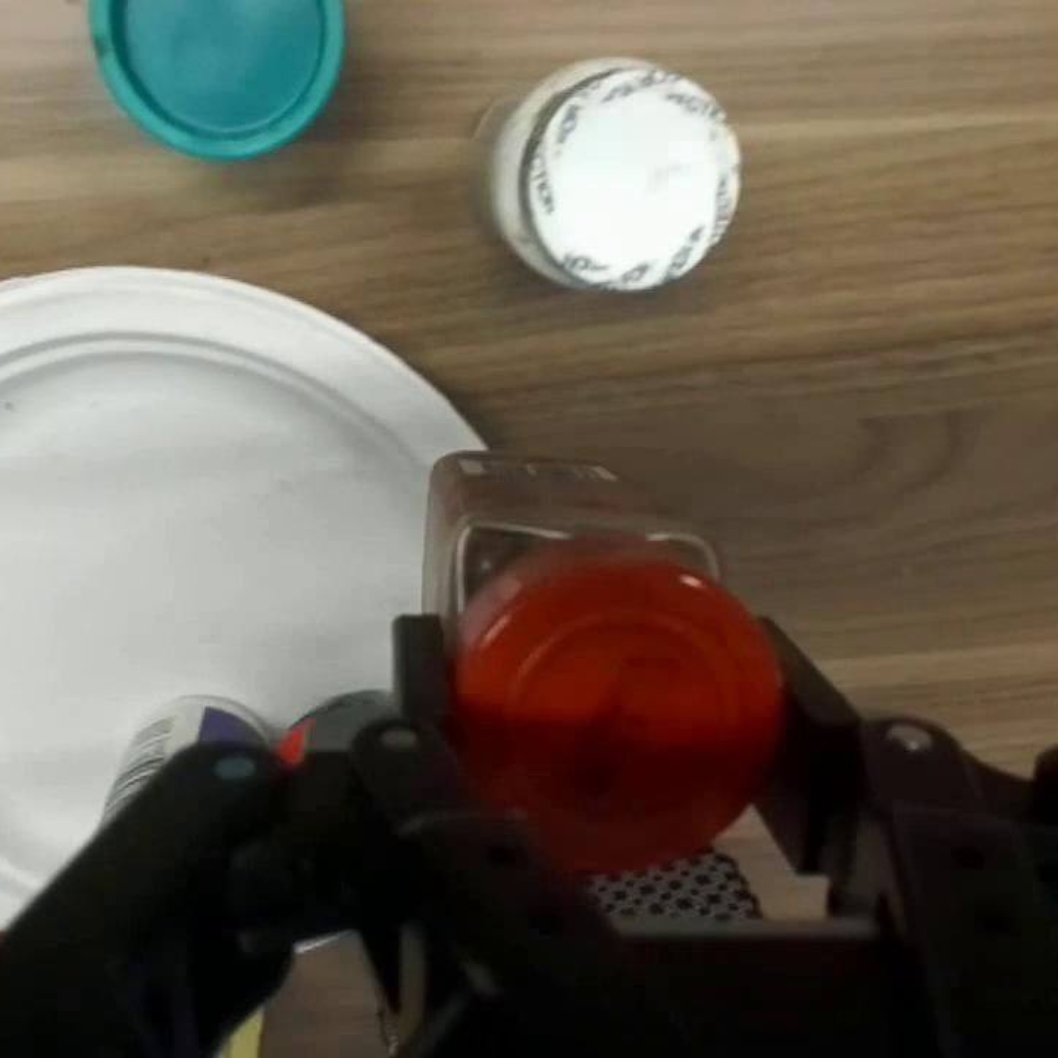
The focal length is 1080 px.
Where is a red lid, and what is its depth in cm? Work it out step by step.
Position in the image: (617, 710)
Opposite edges: (483, 591), (741, 811)
Size in the image = √((741 − 483)² + (811 − 591)²) = 339 px
Physical size ≈ 4.5 cm
Depth = focal length × physical size / size in the image = 1080 × 4.5 / 339 = 14.3 cm
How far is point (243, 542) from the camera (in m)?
0.31
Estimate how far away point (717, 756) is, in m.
0.14
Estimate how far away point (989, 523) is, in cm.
31.5
